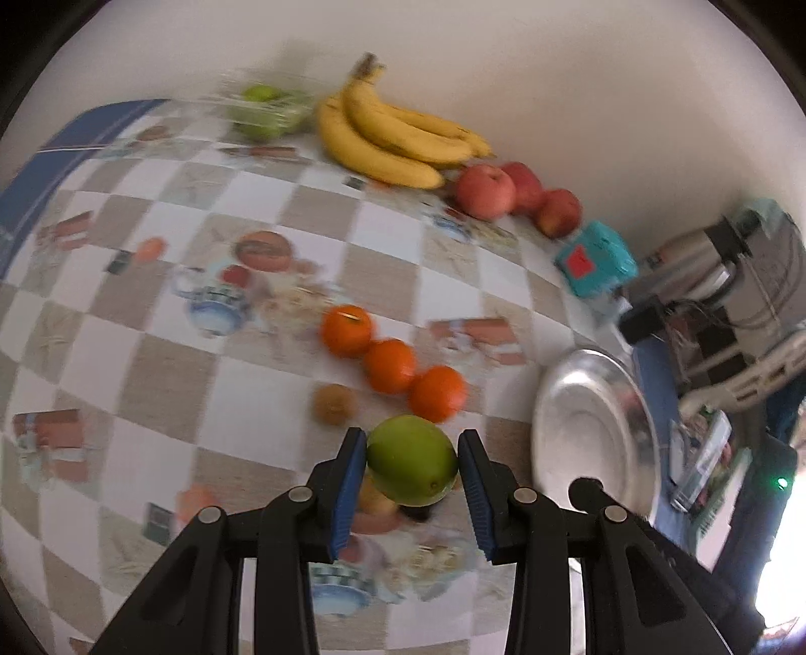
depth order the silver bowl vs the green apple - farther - the silver bowl
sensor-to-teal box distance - 33.1 centimeters
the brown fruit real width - 2.8 centimeters
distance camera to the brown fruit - 17.5 centimeters
